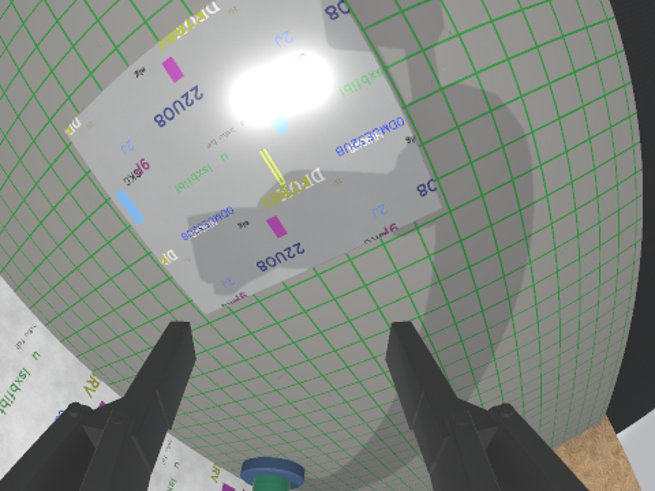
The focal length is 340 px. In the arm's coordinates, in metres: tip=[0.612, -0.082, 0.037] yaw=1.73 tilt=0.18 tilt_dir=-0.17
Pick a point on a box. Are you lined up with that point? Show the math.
Box: at (255, 146)
Spot straight below the gripper: (301, 222)
Offset right in the image ≈ -0.017 m
Offset up in the image ≈ 0.066 m
Image right, in the arm's axes = (cos(yaw), sin(yaw)) = (cos(1.73), sin(1.73)) = (-0.159, 0.987)
Image up, in the arm's axes = (-sin(yaw), cos(yaw)) = (-0.987, -0.159)
Move = offset right × image right + offset up × image up = -0.017 × (-0.159, 0.987) + 0.066 × (-0.987, -0.159) = (-0.062, -0.027) m
New position = tip + move = (0.612, -0.082) + (-0.062, -0.027) = (0.550, -0.109) m
Distance to move = √((-0.062)² + (-0.027)²) = 0.068 m
Lined up (within 0.02 m)? 0.068 ≥ 0.02, so no
